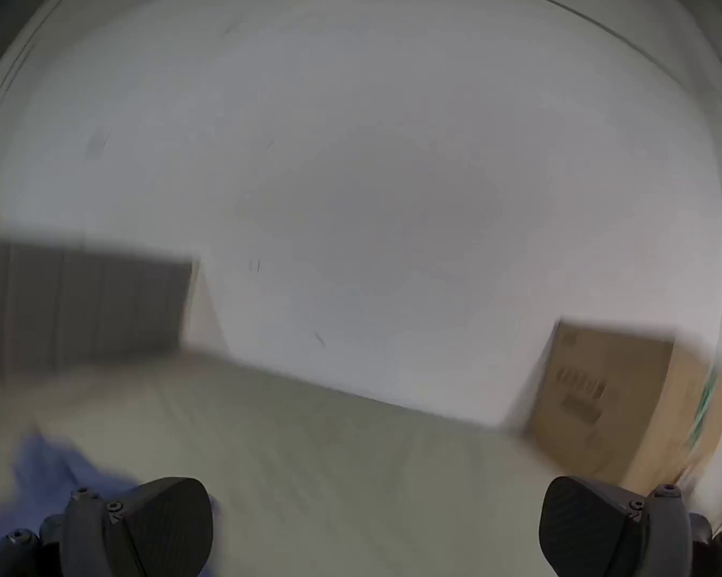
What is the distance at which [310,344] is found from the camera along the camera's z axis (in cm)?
114.4

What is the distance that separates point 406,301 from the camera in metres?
1.130

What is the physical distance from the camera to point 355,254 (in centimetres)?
115.1

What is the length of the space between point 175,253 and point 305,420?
0.981 meters

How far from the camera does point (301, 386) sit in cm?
98.8

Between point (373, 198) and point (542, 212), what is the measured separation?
0.708 metres

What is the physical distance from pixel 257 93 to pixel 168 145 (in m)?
0.508

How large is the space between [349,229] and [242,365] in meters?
0.649

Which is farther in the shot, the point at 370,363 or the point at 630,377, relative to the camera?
the point at 370,363

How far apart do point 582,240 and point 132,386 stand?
1670 mm

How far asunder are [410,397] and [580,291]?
86.5cm

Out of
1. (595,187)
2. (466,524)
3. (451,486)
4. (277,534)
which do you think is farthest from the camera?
(595,187)

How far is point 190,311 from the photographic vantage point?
1176 mm

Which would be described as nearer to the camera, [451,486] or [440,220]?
[451,486]

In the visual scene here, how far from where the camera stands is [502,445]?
0.874 m

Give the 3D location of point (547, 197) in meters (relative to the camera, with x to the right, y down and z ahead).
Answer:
(0.782, -0.417, 1.106)

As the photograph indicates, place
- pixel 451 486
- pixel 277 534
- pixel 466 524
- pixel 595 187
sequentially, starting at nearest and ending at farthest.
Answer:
pixel 277 534 < pixel 466 524 < pixel 451 486 < pixel 595 187

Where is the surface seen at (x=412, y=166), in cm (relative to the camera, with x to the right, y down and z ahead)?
(19.8, -49.6, 115.1)

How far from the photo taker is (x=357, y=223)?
1.156 m

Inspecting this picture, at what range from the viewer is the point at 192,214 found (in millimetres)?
1204

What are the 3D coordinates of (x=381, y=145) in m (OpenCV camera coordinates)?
(0.076, -0.588, 1.164)

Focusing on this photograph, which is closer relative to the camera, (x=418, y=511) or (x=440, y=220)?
(x=418, y=511)

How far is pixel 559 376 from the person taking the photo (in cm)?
95.4
